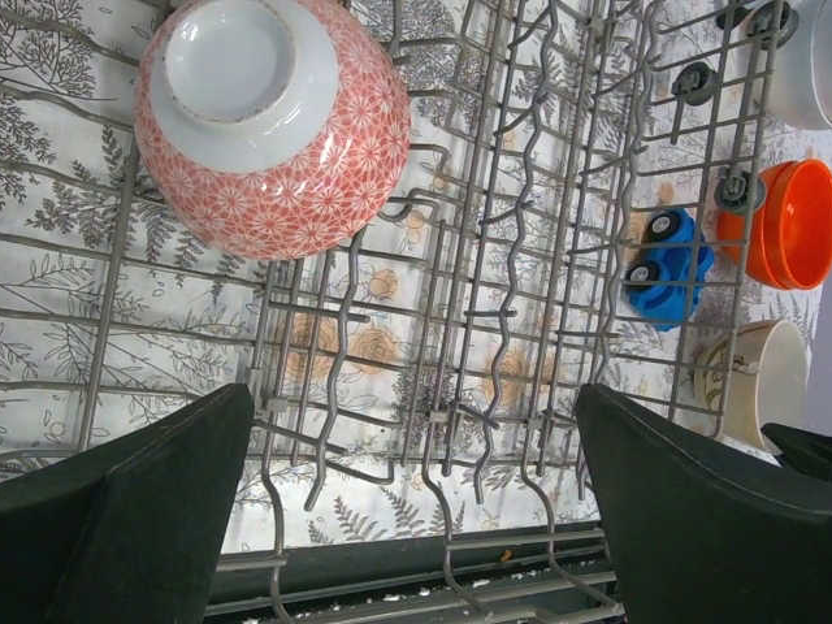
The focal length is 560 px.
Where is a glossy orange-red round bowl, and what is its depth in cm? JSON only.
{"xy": [800, 220], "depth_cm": 51.2}
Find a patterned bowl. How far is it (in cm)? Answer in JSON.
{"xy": [274, 109], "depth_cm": 19.2}
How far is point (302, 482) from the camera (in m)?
0.31
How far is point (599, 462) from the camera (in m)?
0.13
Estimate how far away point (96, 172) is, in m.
0.24
